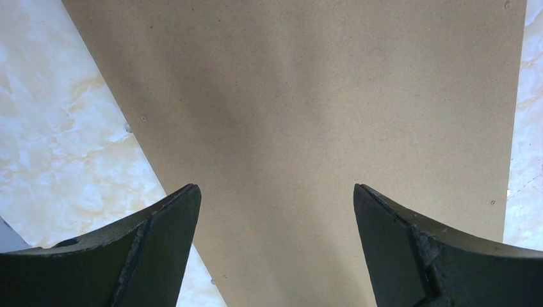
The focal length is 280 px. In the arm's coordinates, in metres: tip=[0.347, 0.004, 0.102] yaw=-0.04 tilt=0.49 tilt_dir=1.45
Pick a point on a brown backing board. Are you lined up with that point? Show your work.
Brown backing board: pixel (320, 96)
Going straight down, the gripper lands at: (271, 139)
Error right in the image: about 0.038 m
Error up in the image: about 0.036 m
Image right, in the arm's axes = (cos(yaw), sin(yaw)) = (cos(-0.04), sin(-0.04)) = (0.999, -0.040)
Image up, in the arm's axes = (-sin(yaw), cos(yaw)) = (0.040, 0.999)
Move = error right * image right + error up * image up = 0.038 * (0.999, -0.040) + 0.036 * (0.040, 0.999) = (0.039, 0.034) m
New position = tip + move = (0.347, 0.004) + (0.039, 0.034) = (0.386, 0.038) m
Distance to move = sqrt(0.039^2 + 0.034^2) = 0.052 m
Lined up (within 0.02 m)? 0.052 >= 0.02, so no
